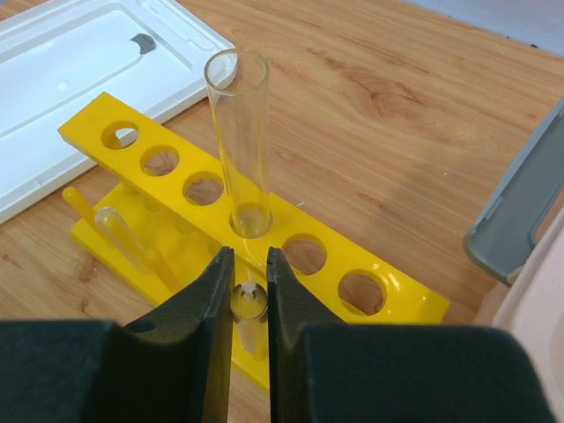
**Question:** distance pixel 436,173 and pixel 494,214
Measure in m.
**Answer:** 0.168

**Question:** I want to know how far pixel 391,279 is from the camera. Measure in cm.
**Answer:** 17.6

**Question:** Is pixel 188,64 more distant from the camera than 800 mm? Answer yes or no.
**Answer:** No

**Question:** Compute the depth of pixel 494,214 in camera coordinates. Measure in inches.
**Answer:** 6.3

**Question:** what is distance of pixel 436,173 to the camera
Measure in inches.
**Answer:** 12.6

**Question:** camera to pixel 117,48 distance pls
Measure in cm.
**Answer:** 38.0

